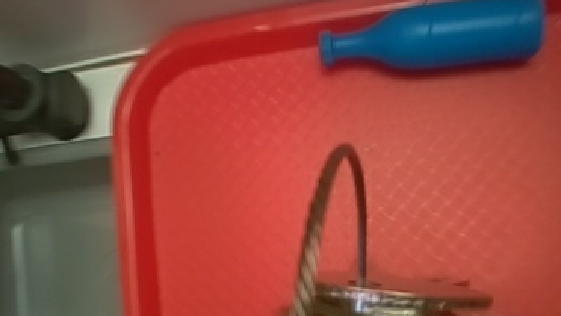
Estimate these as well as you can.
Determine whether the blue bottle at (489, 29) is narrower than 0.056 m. Yes
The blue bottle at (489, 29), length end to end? 11.4 cm
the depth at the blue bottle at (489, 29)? 24.7 cm
